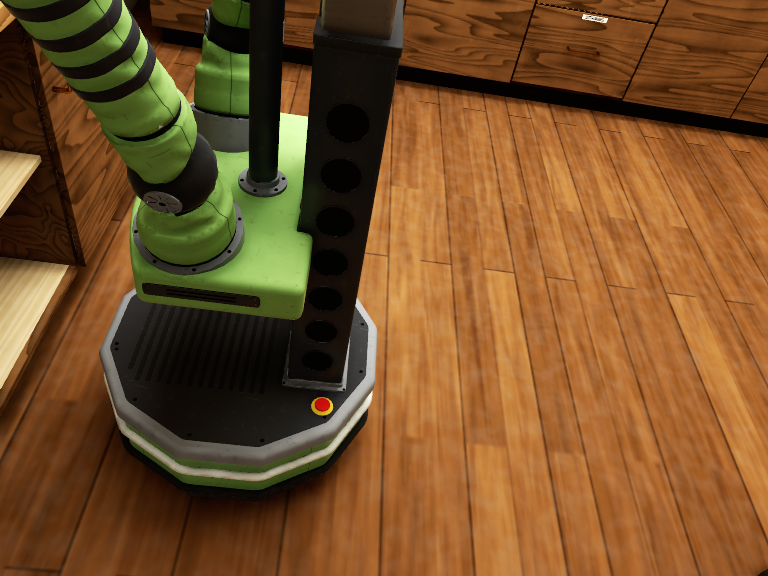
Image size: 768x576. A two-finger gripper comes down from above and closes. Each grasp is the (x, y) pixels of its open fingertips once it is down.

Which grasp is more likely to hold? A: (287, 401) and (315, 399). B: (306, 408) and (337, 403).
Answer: B

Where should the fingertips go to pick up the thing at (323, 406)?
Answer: [[309, 404], [335, 407]]

